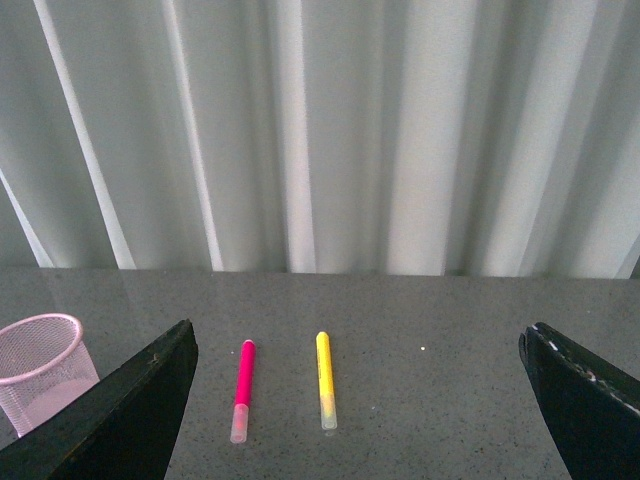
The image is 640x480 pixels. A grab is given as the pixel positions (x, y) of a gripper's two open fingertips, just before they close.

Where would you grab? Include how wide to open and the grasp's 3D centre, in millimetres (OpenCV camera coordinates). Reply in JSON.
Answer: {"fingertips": [[310, 369], [340, 368]], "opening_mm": 35, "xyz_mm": [5, 146, 468]}

